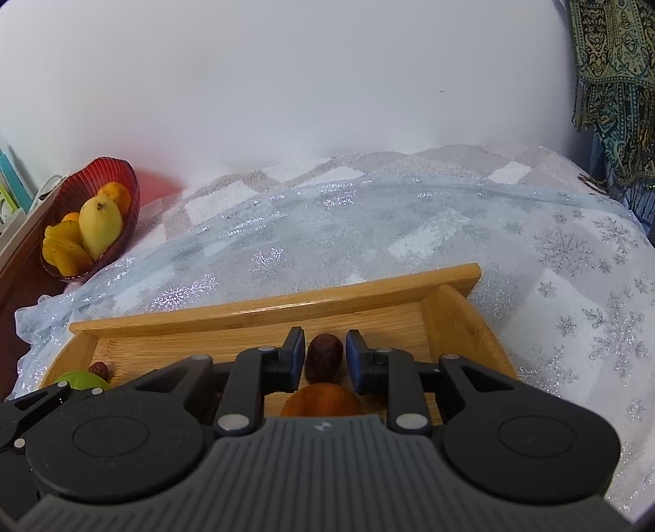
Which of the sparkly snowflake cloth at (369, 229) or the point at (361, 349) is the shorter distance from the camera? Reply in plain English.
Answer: The point at (361, 349) is closest.
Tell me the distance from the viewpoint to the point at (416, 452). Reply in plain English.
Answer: 47 millimeters from the camera.
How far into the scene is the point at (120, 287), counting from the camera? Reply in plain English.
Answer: Around 299 millimeters.
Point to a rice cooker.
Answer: I can't see the rice cooker here.
